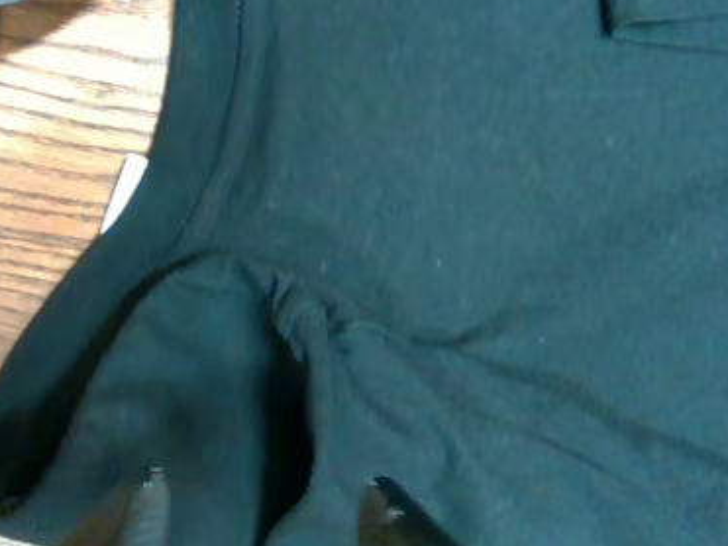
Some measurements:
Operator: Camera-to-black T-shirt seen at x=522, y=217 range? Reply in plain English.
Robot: In this image, the depth of the black T-shirt seen at x=522, y=217 is roughly 8.7 inches.
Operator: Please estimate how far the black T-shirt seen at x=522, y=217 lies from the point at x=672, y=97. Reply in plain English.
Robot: The vector from the black T-shirt seen at x=522, y=217 to the point at x=672, y=97 has a length of 2.7 inches.
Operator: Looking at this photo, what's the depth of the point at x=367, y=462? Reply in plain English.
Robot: In camera coordinates, the point at x=367, y=462 has a depth of 8.0 inches.
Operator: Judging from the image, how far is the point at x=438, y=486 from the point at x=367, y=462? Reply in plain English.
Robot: The real-world distance between the point at x=438, y=486 and the point at x=367, y=462 is approximately 1.0 inches.
